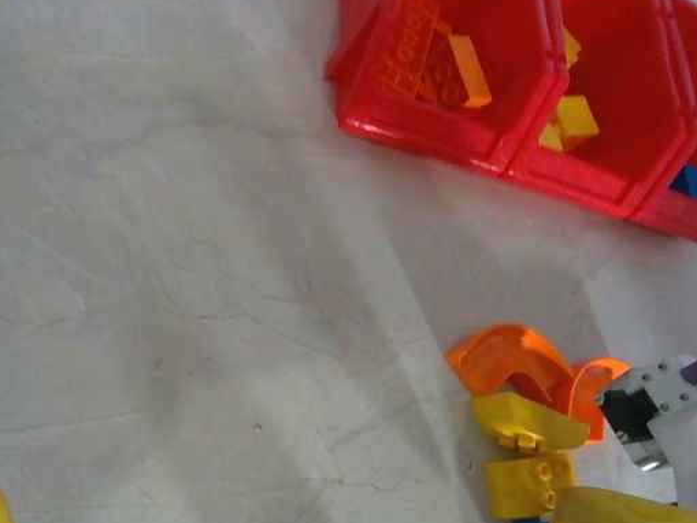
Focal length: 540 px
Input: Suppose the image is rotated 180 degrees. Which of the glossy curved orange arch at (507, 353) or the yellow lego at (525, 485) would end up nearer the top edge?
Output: The yellow lego.
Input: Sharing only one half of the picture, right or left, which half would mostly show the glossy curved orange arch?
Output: Right.
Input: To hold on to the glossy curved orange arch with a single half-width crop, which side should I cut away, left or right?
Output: Left.
